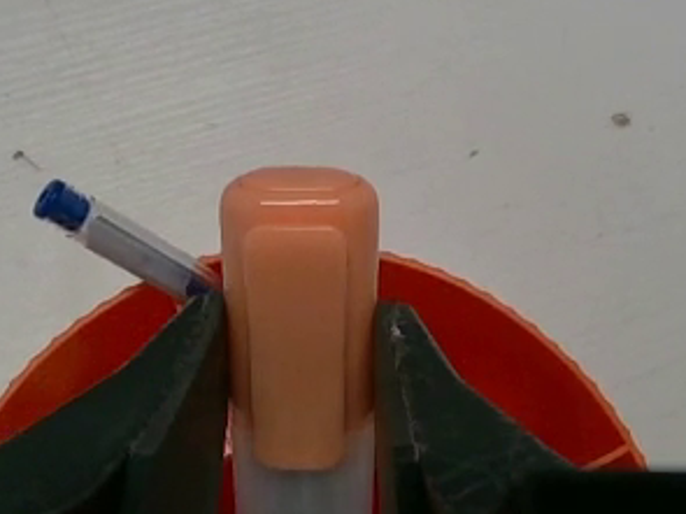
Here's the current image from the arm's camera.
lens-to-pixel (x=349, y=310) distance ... 13.5 centimeters
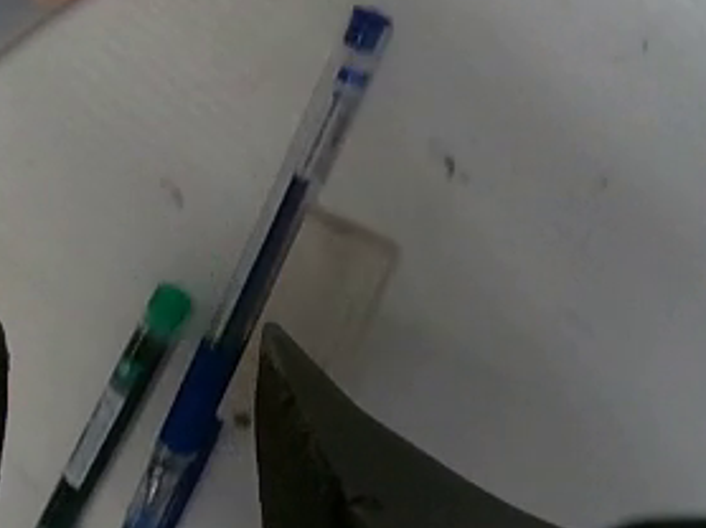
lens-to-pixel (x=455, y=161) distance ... 21.7 centimeters
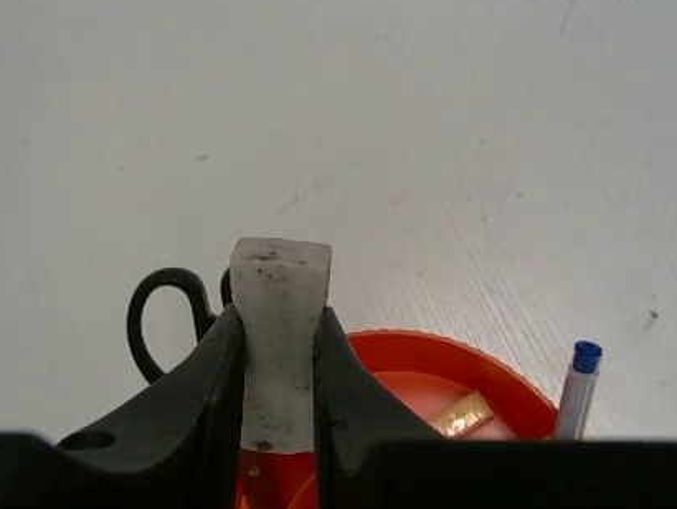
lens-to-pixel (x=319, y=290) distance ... 13.4 centimeters
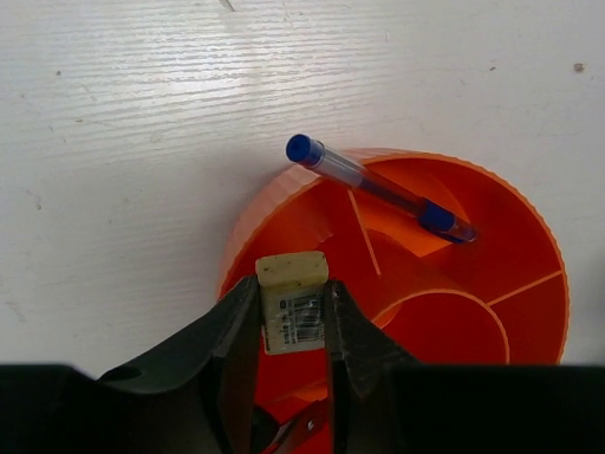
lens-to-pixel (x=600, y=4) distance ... 26.4 centimeters
